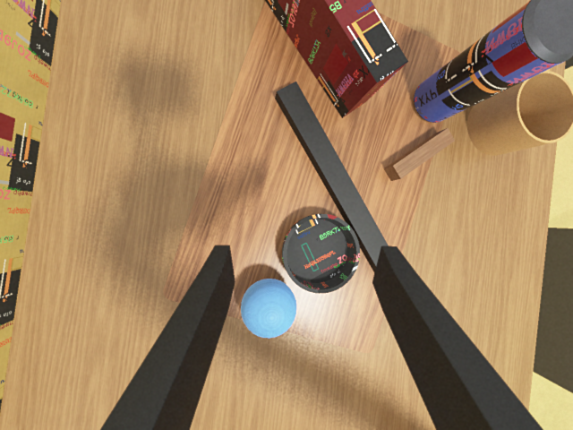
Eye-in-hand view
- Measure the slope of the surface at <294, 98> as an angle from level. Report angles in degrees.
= 0
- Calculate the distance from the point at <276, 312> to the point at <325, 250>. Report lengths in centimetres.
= 9
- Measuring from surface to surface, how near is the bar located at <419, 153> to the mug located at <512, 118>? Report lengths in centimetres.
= 4
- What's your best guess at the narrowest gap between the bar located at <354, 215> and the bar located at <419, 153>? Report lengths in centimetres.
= 5
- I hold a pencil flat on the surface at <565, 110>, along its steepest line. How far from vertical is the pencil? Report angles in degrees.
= 0
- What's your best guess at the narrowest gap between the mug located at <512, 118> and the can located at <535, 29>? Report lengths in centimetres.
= 3
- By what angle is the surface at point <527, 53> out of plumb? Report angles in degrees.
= 1
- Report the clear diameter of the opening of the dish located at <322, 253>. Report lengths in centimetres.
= 8
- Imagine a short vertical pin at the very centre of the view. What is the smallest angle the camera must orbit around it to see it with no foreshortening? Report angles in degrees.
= 81
